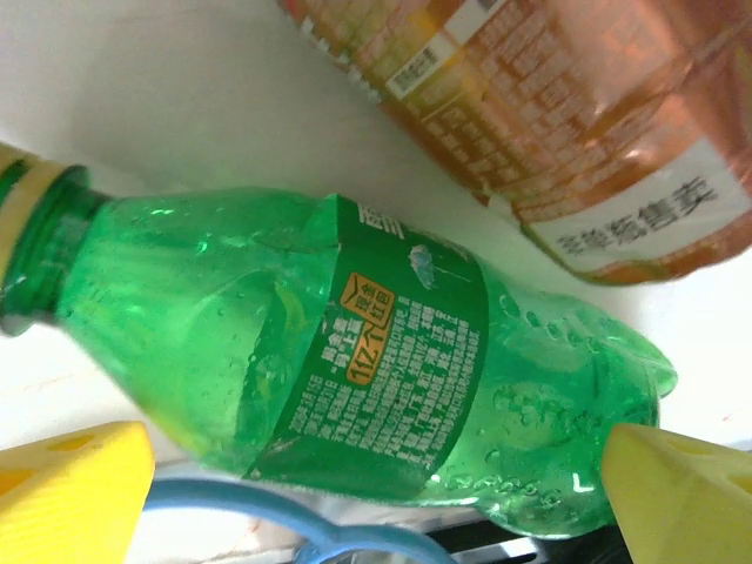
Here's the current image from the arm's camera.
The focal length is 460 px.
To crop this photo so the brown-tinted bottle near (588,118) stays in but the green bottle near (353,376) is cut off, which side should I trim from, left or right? left
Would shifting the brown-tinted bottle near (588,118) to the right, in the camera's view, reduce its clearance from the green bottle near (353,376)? no
